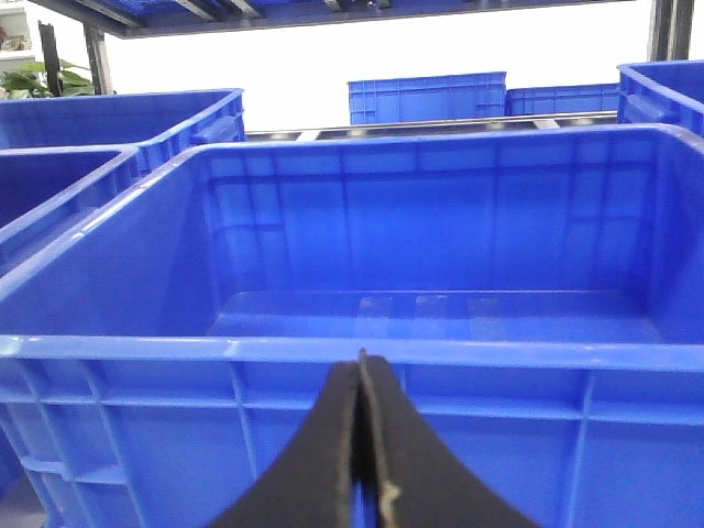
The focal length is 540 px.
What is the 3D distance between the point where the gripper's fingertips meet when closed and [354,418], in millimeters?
28

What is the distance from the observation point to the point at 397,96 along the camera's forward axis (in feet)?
4.921

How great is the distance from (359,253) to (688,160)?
0.935 feet

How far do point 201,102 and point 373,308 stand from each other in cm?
48.1

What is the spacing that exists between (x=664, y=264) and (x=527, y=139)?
0.153m

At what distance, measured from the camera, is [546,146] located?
0.470 m

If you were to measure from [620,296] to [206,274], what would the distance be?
1.287ft

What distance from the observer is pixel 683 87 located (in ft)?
2.432

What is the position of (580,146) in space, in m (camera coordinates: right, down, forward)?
(0.198, -0.090, 0.467)

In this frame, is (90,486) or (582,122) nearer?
(90,486)

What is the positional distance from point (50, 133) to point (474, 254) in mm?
730

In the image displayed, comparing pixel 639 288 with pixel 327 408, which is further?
pixel 639 288

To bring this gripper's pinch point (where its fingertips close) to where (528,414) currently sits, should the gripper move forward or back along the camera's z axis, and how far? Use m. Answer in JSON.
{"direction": "forward", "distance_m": 0.095}

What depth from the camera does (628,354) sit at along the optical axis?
0.194 meters

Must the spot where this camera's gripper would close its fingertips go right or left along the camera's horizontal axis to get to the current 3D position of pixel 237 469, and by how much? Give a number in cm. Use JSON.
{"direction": "left", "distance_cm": 5.4}

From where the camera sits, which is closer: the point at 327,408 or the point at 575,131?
the point at 327,408

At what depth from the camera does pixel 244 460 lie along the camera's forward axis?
0.247 meters

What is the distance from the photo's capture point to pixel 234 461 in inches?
9.75

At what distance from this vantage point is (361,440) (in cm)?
9.4

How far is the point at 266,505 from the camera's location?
66mm

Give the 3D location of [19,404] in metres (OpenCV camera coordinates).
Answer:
(-0.148, 0.069, 0.246)

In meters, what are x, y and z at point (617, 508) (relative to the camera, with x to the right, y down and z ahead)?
(0.113, 0.108, 0.229)

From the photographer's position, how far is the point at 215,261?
0.536 metres

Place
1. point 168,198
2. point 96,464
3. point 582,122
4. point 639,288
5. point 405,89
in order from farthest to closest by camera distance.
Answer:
point 405,89
point 582,122
point 639,288
point 168,198
point 96,464

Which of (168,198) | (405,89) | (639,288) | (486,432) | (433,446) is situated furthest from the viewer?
(405,89)

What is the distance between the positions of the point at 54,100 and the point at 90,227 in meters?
0.626

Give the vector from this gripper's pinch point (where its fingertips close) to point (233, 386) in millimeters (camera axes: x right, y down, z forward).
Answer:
(-51, 24, 111)
